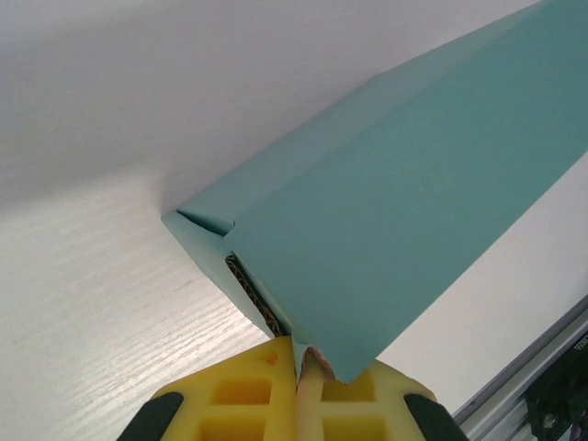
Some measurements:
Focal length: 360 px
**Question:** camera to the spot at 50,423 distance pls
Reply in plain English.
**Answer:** About 156 millimetres.

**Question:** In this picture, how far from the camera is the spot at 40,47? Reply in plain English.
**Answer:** Looks like 138 millimetres.

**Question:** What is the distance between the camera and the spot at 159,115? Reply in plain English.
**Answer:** About 160 millimetres.

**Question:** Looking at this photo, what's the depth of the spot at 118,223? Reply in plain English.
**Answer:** The depth is 158 millimetres.

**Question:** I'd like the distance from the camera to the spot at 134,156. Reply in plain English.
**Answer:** Maybe 158 millimetres.

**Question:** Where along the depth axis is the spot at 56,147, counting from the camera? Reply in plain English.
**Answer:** Estimated at 145 millimetres.

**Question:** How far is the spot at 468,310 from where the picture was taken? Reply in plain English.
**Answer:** About 279 millimetres from the camera.

